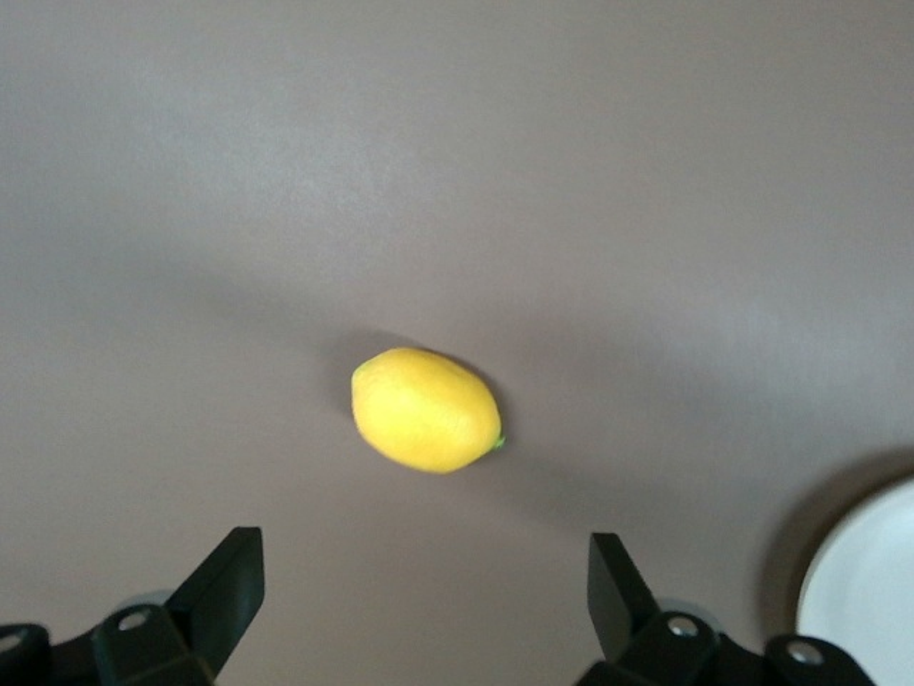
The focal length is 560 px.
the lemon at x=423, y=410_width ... 2.9 inches
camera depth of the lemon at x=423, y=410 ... 11.4 inches
